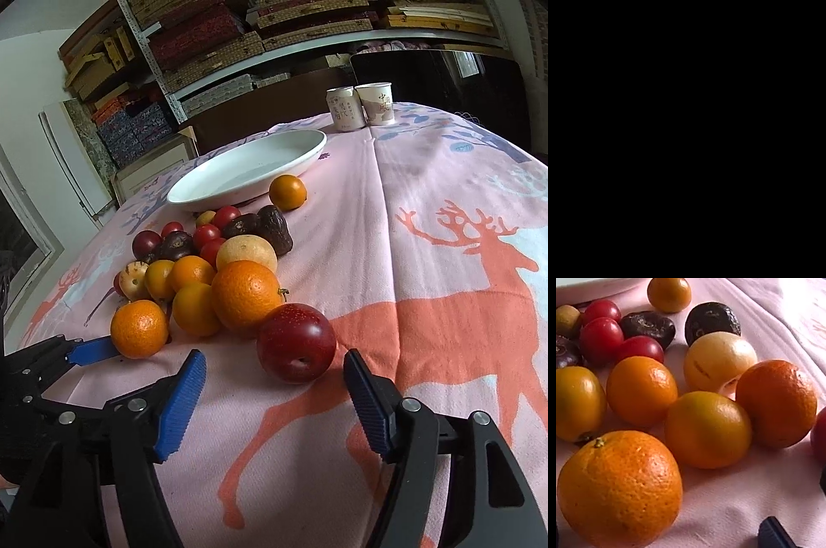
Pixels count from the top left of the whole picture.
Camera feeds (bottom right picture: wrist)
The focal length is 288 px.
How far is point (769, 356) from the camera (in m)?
0.199
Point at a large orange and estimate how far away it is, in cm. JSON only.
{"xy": [620, 489], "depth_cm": 8.8}
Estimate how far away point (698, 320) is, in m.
0.173
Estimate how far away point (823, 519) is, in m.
0.119
